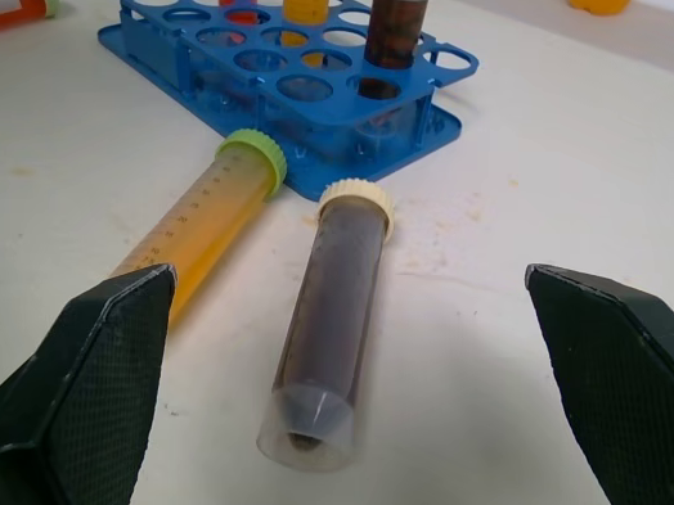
Q1. Say the depth of the point at (666, 386).
A1. 6.5 cm

Q2. Say the depth of the point at (112, 44).
A2. 34.6 cm

Q3. Say the depth of the point at (113, 357).
A3. 6.9 cm

Q4. Say the depth of the point at (336, 168).
A4. 26.7 cm

